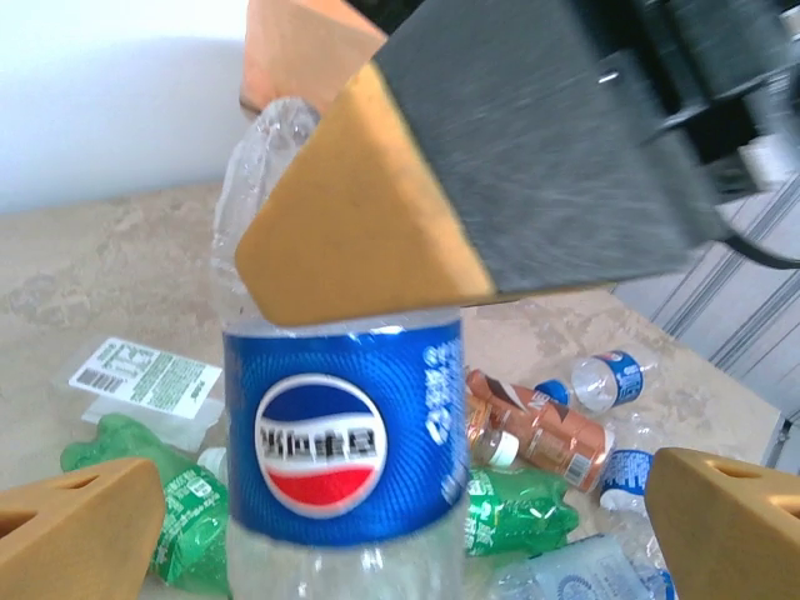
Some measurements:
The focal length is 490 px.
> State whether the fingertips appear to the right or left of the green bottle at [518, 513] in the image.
left
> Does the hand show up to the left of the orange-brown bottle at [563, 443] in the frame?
yes
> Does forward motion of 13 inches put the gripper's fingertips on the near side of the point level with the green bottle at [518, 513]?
no
